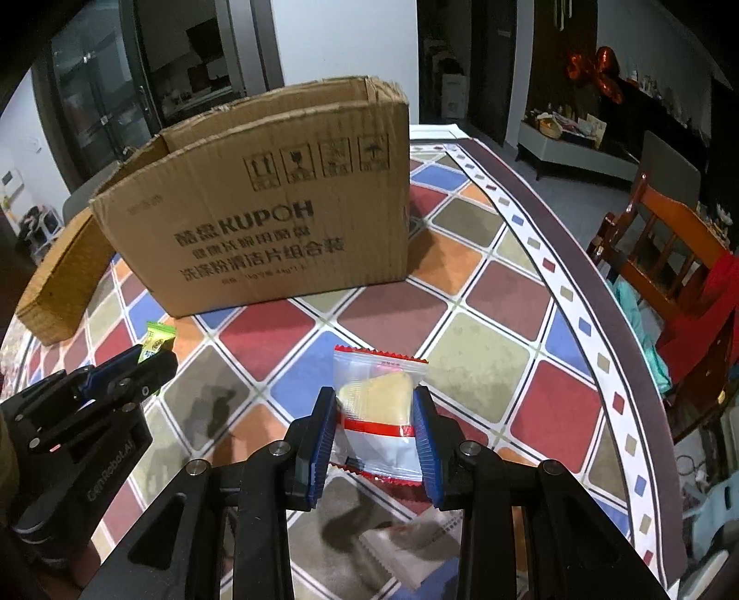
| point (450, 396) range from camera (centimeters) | 17.9 |
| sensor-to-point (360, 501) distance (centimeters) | 14.4 |
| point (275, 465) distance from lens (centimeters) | 6.7 |
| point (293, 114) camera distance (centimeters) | 11.3 |
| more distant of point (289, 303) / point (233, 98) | point (233, 98) |
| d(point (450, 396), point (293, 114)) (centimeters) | 19.2 |
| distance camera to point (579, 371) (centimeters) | 17.7 |
